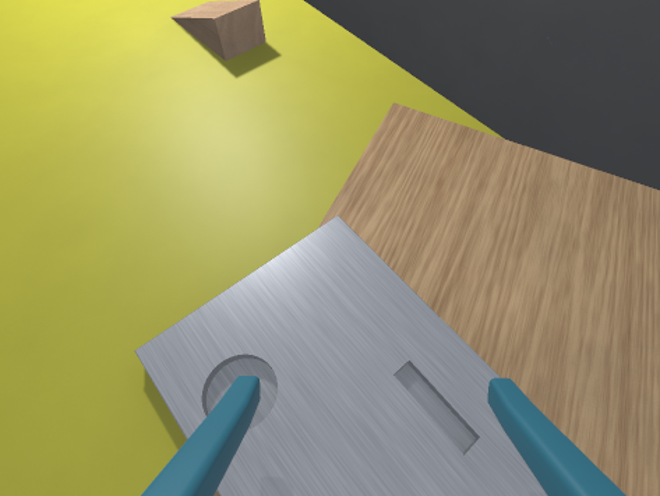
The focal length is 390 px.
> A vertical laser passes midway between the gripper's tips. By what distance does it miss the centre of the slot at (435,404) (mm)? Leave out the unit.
31
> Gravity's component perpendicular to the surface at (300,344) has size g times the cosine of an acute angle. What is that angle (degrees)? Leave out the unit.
0
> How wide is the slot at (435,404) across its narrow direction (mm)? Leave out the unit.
11
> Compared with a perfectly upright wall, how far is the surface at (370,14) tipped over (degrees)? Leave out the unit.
0
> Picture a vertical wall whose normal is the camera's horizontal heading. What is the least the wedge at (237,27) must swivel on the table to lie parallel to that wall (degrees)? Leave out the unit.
47
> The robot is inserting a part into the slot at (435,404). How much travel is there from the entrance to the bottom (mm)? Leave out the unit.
6
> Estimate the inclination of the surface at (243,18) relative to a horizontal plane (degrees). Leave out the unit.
90
